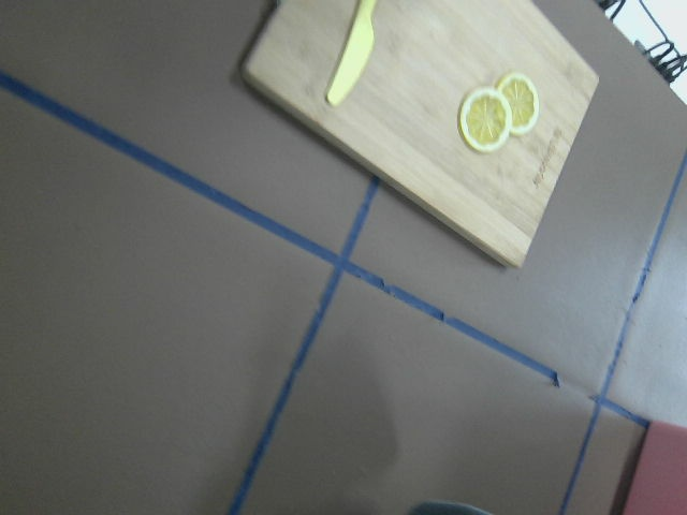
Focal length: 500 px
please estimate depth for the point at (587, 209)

Roughly 59.0 centimeters

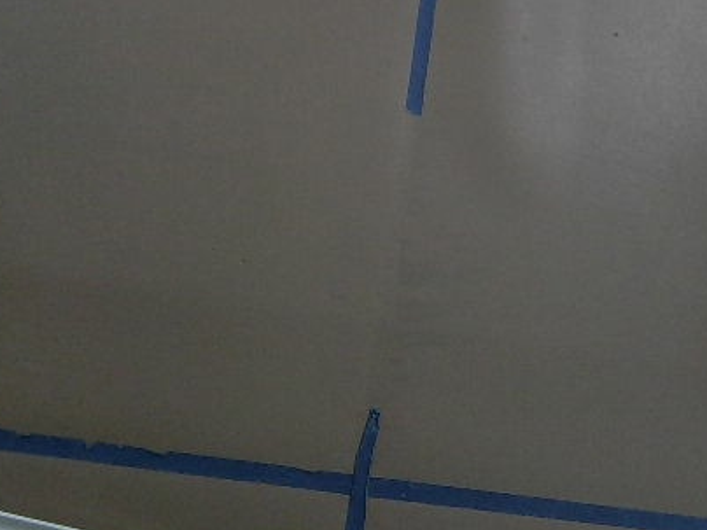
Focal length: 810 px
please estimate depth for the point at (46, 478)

Roughly 40.4 centimeters

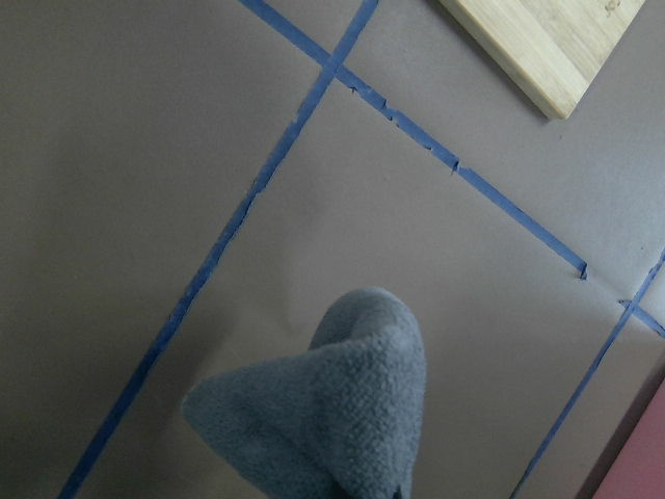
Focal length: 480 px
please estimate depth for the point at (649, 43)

Roughly 42.2 centimeters

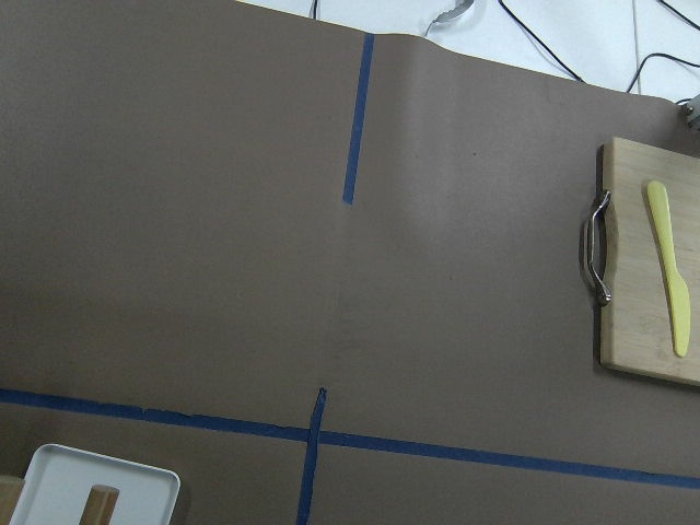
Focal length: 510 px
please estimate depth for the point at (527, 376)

Roughly 45.2 centimeters

